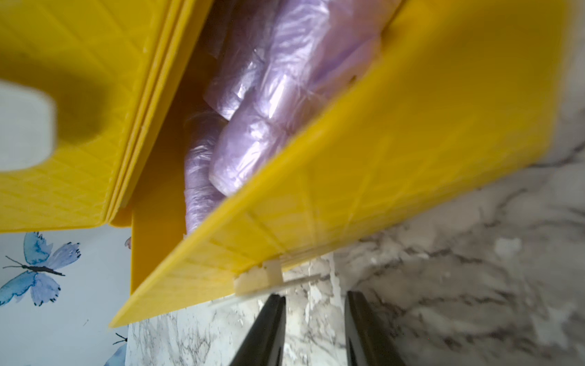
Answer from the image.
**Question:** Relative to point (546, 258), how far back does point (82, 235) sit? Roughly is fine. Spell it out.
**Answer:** four hundred fifty-seven millimetres

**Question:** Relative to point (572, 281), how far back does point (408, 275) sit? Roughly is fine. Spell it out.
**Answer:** thirty-one millimetres

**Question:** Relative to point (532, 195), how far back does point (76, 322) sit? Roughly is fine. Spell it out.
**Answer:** four hundred forty-three millimetres

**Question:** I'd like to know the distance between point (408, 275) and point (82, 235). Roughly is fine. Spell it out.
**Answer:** six hundred forty-three millimetres

